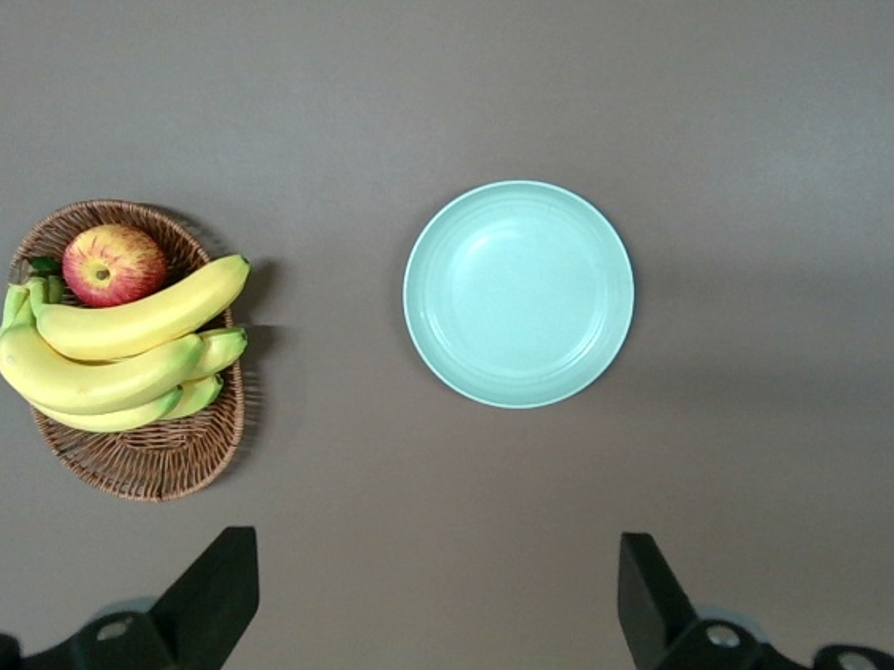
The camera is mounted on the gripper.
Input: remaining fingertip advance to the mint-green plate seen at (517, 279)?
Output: The mint-green plate seen at (517, 279): 392 millimeters.
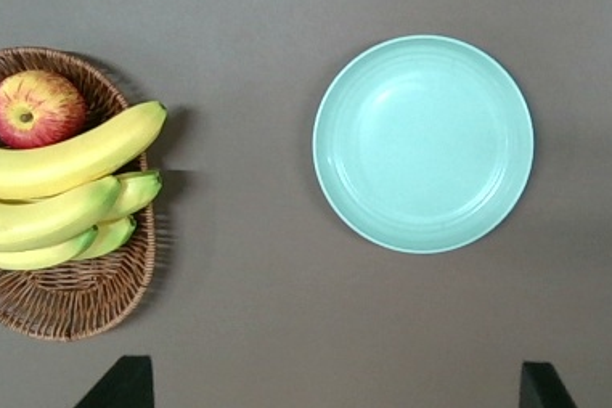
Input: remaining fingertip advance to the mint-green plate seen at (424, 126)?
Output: The mint-green plate seen at (424, 126): 422 millimeters.
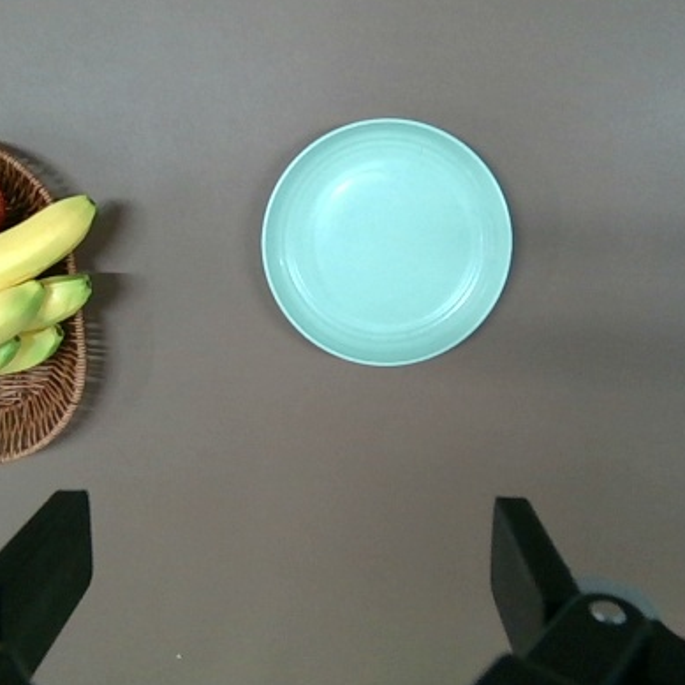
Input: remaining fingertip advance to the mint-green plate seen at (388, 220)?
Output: The mint-green plate seen at (388, 220): 404 millimeters.
